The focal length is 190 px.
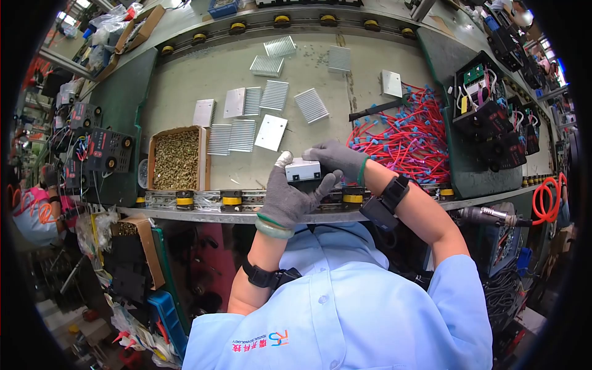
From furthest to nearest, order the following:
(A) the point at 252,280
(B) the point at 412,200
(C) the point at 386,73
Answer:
(C) the point at 386,73 > (A) the point at 252,280 > (B) the point at 412,200

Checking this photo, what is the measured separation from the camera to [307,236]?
472 millimetres

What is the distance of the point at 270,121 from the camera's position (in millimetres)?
465

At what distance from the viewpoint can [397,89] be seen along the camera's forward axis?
1.452 ft

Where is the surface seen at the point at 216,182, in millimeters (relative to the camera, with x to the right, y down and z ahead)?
(-217, 7, 504)

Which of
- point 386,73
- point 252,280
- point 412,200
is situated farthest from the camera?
point 386,73

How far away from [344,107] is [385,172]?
0.257 m

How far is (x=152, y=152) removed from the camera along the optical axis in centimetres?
47.3

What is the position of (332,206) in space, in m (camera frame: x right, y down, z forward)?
(0.092, 0.062, 0.440)

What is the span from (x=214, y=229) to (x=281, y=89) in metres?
0.685

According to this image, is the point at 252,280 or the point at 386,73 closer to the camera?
the point at 252,280

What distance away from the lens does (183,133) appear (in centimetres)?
47.9

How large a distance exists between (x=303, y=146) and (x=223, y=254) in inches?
27.12

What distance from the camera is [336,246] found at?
0.416 metres

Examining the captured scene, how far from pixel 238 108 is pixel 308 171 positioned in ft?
0.897

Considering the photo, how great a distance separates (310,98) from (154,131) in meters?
0.551

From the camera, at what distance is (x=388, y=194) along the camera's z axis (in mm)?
289

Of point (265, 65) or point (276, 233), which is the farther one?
point (265, 65)

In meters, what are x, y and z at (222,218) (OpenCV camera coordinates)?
(-0.166, 0.089, 0.412)

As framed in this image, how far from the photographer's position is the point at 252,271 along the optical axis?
29.9 cm

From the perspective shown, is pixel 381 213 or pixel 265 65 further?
pixel 265 65

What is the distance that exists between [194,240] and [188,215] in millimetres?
391

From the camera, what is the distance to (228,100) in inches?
18.29
